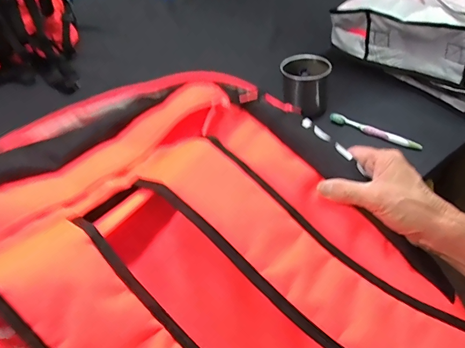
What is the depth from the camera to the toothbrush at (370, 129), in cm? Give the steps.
Edge pixels: (329, 115), (422, 149)
Actual span parallel to the image plane ≈ 19.3 cm
Span in the image = √((422 - 329)² + (149 - 115)²) = 99 px
Focal length ≈ 380 px
Depth = focal length × actual span / span in the image = 380 × 19.3 / 99 = 74.1 cm
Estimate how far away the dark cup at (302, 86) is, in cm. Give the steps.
Edge pixels: (306, 53), (306, 117)
Actual span parallel to the image plane ≈ 13.5 cm
Span in the image = 117 - 53 = 64 px
Depth = focal length × actual span / span in the image = 380 × 13.5 / 64 = 80.2 cm
